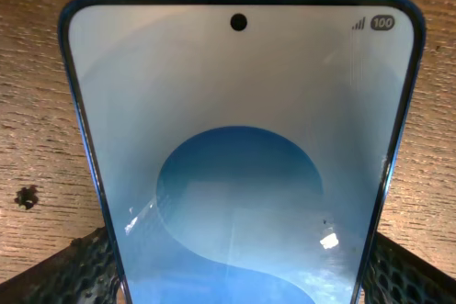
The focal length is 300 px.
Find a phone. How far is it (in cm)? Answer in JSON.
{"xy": [242, 89], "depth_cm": 6.5}
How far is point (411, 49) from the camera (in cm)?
6.2
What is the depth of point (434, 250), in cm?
10.0
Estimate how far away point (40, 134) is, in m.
0.082
